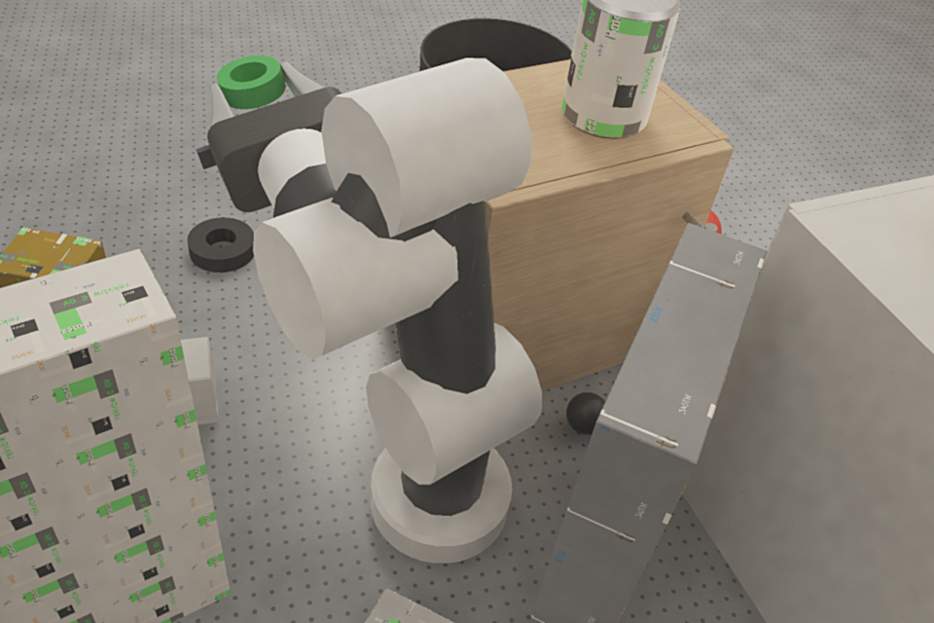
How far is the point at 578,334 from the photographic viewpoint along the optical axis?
799 millimetres

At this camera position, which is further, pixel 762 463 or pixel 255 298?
pixel 255 298

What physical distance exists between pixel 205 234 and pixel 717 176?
535 mm

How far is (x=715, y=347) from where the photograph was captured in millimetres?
510

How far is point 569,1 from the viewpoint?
57.91 inches

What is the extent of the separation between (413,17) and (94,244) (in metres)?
0.699

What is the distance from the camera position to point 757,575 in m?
0.691

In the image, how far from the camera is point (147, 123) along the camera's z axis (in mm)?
1094

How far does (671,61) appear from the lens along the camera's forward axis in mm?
1353

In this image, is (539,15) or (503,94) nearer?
(503,94)

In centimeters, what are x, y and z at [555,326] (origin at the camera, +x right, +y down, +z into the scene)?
(7.9, 1.4, 77.1)

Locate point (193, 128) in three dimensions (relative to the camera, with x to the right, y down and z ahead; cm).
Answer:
(-35.1, -23.5, 109.7)

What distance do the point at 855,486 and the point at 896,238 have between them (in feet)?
0.545

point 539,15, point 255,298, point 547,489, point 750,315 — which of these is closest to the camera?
point 750,315

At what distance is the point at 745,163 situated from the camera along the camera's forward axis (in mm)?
1168

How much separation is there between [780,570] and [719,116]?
773 millimetres

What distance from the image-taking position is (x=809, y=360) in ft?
1.917
